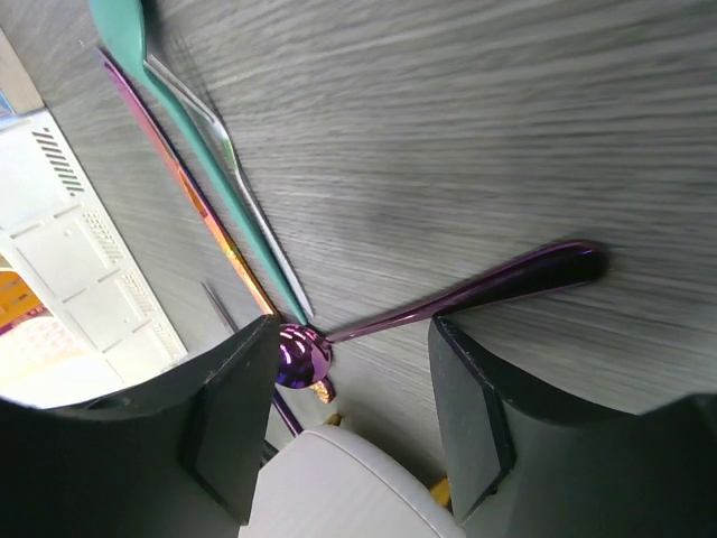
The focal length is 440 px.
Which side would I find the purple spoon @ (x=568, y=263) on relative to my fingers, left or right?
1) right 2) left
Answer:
1) right
